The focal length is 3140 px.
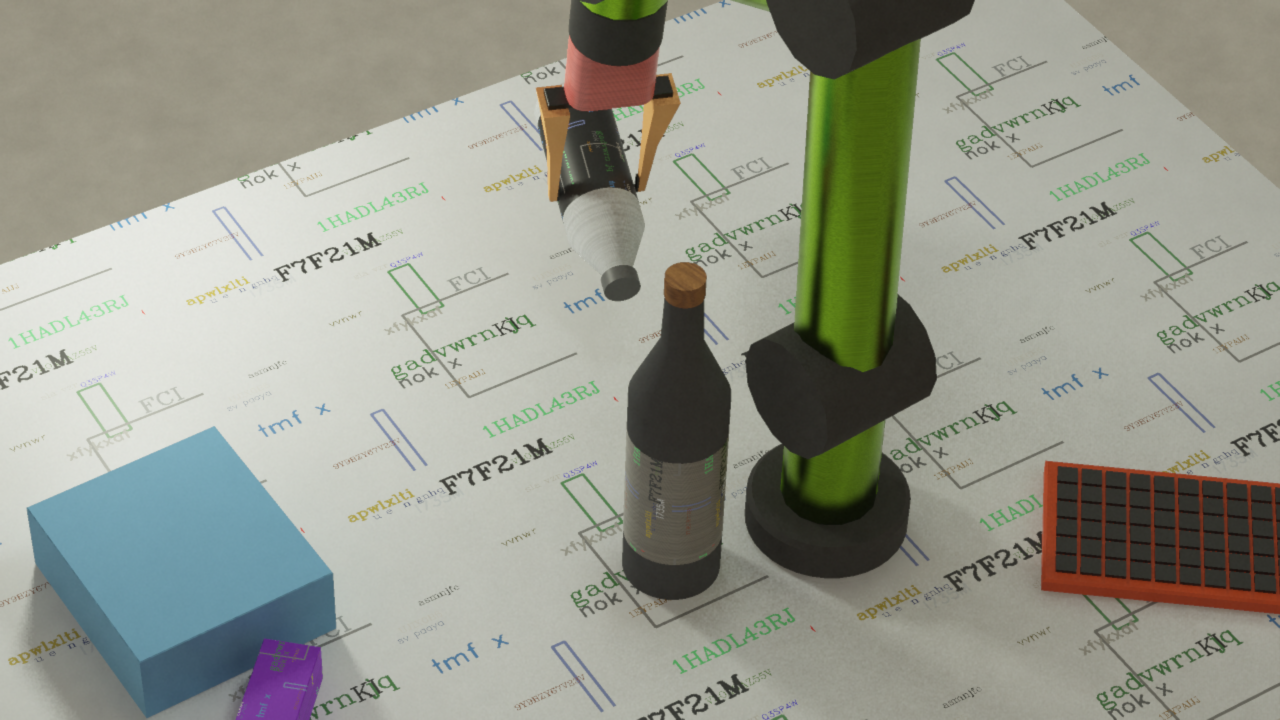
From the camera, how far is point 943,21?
2098 mm

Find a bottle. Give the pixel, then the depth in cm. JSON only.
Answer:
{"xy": [676, 451], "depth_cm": 228.1}

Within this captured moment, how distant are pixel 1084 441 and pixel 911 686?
30.2 centimetres

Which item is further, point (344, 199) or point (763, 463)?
point (344, 199)

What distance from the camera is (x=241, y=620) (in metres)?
2.292

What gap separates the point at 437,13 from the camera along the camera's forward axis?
4.050 m

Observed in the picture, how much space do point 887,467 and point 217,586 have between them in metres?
0.531

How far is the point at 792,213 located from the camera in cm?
271.8

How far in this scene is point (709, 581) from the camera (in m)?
2.400

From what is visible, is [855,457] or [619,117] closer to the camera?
[855,457]

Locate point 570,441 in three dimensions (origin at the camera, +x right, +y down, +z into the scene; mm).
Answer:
(-56, 65, 2513)

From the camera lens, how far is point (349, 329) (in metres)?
2.599

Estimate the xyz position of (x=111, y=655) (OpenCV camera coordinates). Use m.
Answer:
(-0.389, 0.218, 2.313)

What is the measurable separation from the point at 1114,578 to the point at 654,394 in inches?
15.99

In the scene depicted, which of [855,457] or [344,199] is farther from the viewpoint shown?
[344,199]

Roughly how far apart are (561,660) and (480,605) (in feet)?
0.269

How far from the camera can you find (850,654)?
2.361m

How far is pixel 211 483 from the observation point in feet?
7.814
